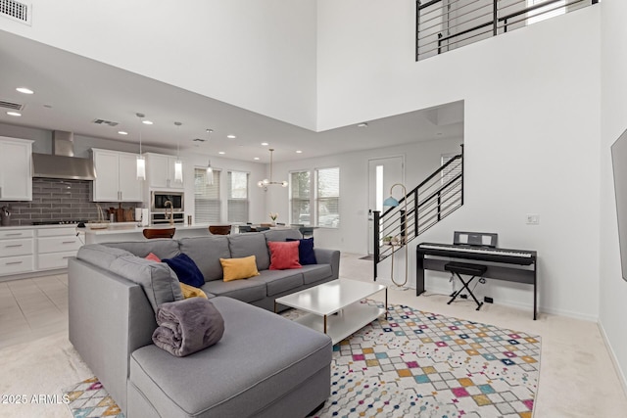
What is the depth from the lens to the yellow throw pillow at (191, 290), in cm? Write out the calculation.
Edge pixels: (180, 288), (207, 296)
Actual span across the view ≈ 21.8 cm
Span in the image = √((207 − 180)² + (296 − 288)²) = 28 px
Focal length ≈ 300 px
Depth = focal length × actual span / span in the image = 300 × 21.8 / 28 = 233.6 cm
